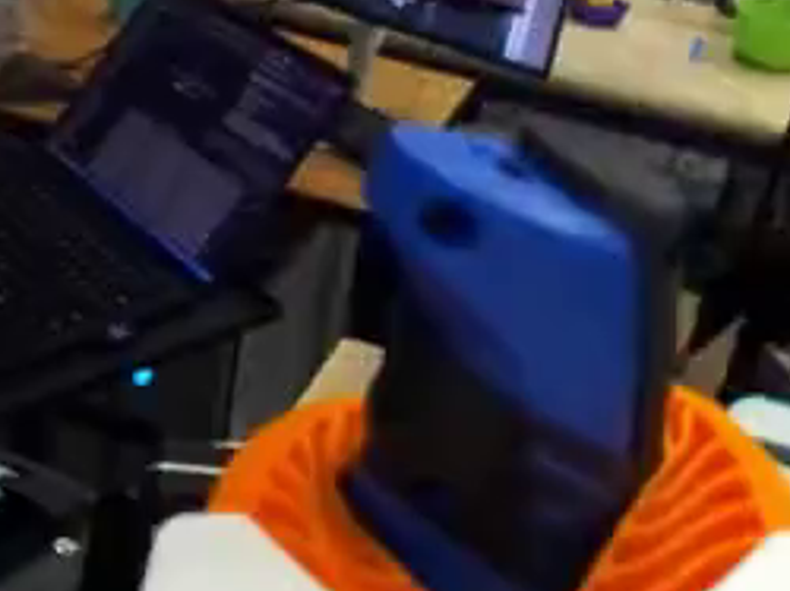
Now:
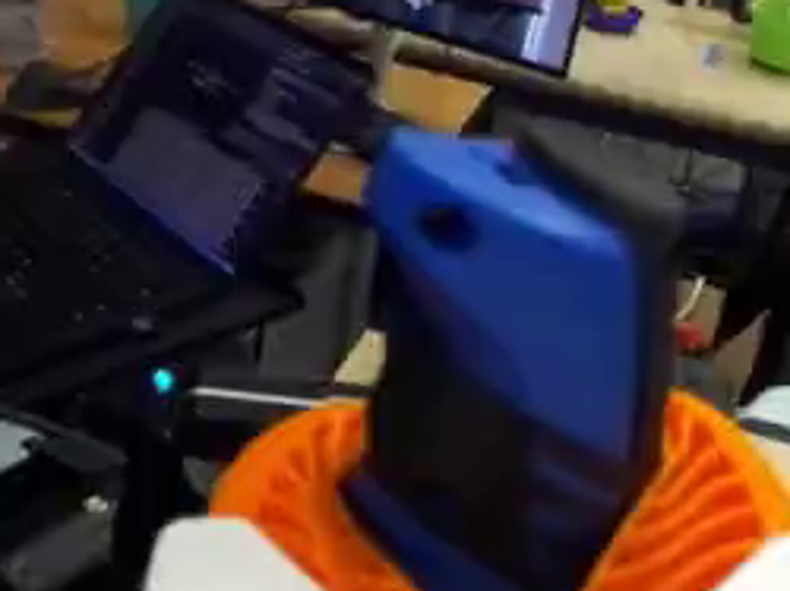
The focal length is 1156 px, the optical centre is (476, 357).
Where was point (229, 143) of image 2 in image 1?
[208, 148]
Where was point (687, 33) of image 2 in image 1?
[672, 27]
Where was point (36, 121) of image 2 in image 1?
[17, 115]
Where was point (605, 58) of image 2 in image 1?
[589, 52]
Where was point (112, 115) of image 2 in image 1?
[91, 116]
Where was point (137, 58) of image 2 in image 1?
[117, 59]
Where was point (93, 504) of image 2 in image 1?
[62, 545]
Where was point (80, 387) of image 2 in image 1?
[53, 399]
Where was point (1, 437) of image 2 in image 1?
out of view
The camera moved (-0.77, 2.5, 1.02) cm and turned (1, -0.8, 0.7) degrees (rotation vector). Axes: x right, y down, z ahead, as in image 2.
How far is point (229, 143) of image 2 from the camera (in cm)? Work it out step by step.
Match in image 1: (208, 148)
Lens distortion: small
With the camera's turn undone = (208, 148) rotated by (-1, 0.8, -0.7) degrees = (223, 173)
Shift in y = 173 - 143 = 30 px
Pixels from centre = 173 - 357 = -184 px
Depth = (focal length × move down - pixels from centre × move ahead) / shift = (1156 × 2.5 - (-184) × 1.02) / 30 = (2890 - (-187.68)) / 30 = 3077.68 / 30 = 102.6 cm
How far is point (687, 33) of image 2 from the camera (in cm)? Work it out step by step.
Match in image 1: (672, 27)
Lens distortion: small
With the camera's turn undone = (672, 27) rotated by (-1, 0.8, -0.7) degrees = (684, 45)
Shift in y = 45 - 33 = 12 px
Pixels from centre = 45 - 357 = -312 px
Depth = (focal length × move down - pixels from centre × move ahead) / shift = (1156 × 2.5 - (-312) × 1.02) / 12 = (2890 - (-318.24)) / 12 = 3208.24 / 12 = 267.4 cm
